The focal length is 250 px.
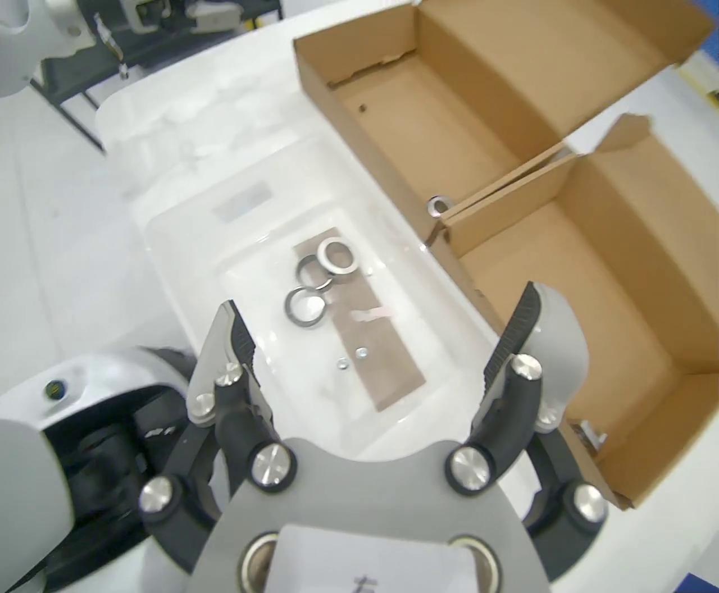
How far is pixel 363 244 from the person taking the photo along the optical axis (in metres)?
0.347

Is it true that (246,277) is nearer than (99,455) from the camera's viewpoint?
Yes

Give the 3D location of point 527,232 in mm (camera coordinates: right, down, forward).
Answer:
(223, -68, 381)

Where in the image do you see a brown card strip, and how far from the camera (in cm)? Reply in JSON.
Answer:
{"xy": [387, 366], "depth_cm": 30.1}

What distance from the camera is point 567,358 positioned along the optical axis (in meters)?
0.074

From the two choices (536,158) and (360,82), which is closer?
(536,158)

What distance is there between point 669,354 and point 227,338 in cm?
53.4

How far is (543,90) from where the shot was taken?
34.8cm

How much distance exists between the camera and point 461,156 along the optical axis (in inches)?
15.75

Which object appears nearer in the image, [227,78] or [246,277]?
[246,277]

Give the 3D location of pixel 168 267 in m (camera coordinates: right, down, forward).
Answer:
(-0.252, -0.011, 0.297)

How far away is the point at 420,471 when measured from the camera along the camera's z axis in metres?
0.056

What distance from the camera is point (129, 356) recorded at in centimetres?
56.2

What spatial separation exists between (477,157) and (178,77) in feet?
1.583

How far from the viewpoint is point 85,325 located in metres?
0.817

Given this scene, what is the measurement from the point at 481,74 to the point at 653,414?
20.03 inches

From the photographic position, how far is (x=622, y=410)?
1.044 ft

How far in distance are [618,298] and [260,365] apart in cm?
49.3
